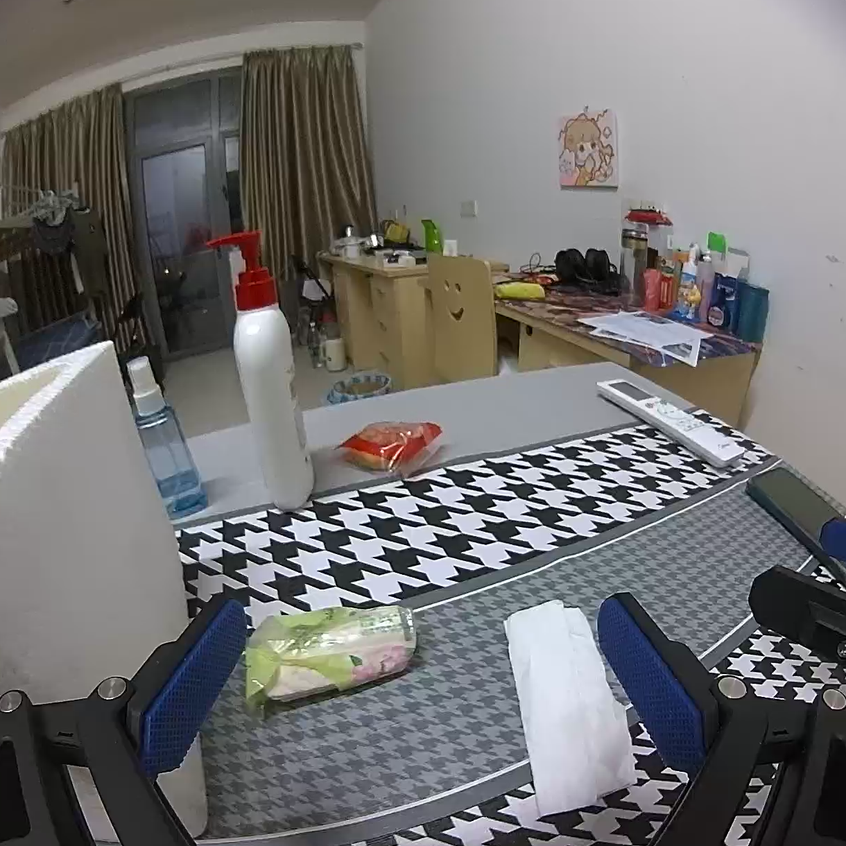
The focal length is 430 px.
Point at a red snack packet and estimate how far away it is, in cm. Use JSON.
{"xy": [400, 448], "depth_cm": 33.8}
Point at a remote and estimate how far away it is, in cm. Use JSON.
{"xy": [681, 426], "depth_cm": 36.9}
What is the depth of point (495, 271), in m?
1.757
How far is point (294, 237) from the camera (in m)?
3.077
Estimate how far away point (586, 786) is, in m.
0.129
